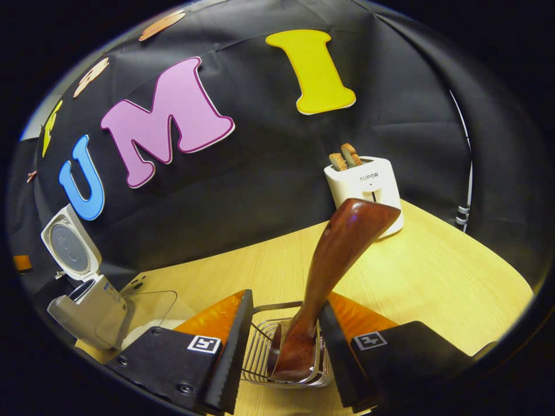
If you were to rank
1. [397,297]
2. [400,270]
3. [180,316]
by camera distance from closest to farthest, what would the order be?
[397,297] < [400,270] < [180,316]

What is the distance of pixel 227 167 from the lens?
44.4cm

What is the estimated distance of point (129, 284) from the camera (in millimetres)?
588

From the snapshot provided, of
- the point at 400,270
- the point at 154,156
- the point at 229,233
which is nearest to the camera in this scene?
the point at 400,270

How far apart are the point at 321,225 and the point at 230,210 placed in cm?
26.5

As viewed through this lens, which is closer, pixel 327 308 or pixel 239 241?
pixel 327 308

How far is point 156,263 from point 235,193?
1.634 feet

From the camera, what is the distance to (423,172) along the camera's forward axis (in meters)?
0.407

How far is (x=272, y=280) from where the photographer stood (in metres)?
0.357

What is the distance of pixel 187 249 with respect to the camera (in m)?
0.579

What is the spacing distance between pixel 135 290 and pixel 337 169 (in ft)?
2.804

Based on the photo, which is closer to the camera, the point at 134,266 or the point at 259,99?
the point at 259,99

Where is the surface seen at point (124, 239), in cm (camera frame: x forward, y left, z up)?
(52.6, 59.1, -13.2)

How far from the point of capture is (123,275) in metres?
0.588

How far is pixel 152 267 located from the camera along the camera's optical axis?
618 mm

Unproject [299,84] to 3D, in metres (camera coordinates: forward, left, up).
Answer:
(0.347, -0.052, 0.336)

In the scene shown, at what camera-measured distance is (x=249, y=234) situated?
0.556m

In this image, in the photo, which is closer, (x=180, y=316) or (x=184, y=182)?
(x=180, y=316)

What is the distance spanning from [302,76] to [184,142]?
0.340 m

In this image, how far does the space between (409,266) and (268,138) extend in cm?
42.3

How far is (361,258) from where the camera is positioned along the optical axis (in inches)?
12.49

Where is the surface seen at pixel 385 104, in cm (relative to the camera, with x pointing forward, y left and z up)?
(35.6, -28.6, 31.3)

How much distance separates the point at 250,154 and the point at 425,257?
450mm
